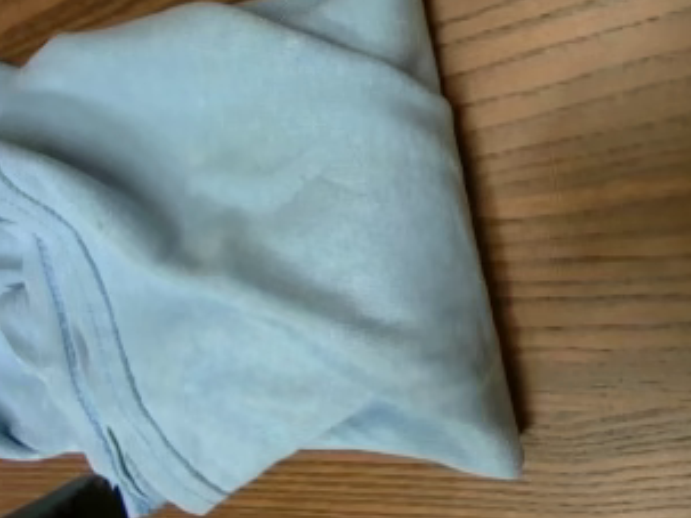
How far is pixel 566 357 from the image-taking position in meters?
0.23

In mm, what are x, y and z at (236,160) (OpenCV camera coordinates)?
(-33, -31, 243)

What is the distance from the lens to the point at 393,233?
226mm

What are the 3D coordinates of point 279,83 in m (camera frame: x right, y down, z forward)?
(-0.019, -0.052, 0.226)

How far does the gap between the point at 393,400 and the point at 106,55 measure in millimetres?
141

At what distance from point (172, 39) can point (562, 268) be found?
13.7cm

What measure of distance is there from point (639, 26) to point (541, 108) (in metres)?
0.04

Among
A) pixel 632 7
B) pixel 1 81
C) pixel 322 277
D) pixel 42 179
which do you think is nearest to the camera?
pixel 632 7

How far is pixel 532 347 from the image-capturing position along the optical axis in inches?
9.19

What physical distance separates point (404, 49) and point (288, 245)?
71mm

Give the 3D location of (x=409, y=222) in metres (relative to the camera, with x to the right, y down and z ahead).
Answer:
(0.020, -0.011, 0.223)

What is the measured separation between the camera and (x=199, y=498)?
0.28m

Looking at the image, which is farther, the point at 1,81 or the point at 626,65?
the point at 1,81

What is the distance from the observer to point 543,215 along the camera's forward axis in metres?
0.22

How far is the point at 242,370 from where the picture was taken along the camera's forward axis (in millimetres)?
253

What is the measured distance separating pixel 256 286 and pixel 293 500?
0.10m

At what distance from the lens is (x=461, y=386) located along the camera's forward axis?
0.23m

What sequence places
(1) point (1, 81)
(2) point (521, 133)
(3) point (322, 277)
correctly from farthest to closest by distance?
(1) point (1, 81)
(3) point (322, 277)
(2) point (521, 133)

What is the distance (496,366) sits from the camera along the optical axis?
0.23 metres

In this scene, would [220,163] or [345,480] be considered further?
[345,480]

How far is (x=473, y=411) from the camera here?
0.744 feet

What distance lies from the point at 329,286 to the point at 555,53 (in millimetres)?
98
